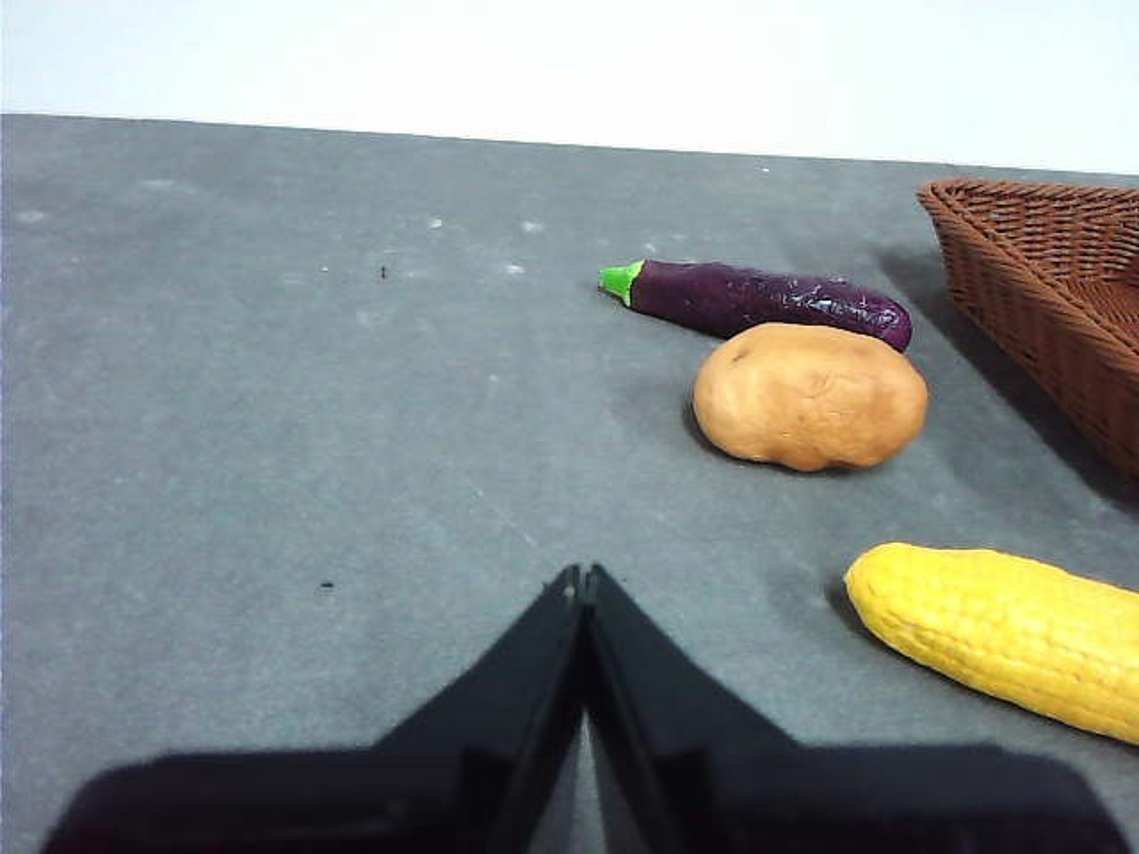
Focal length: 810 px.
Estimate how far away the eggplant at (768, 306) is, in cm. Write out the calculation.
Physical size ≈ 17.2 cm
Edges: (598, 284), (912, 325)
Size in the image = √((912 − 598)² + (325 − 284)²) = 317 px
Depth = focal length × physical size / size in the image = 810 × 17.2 / 317 = 43.9 cm
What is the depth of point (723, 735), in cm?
8.0
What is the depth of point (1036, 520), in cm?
33.6
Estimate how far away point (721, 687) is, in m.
0.091
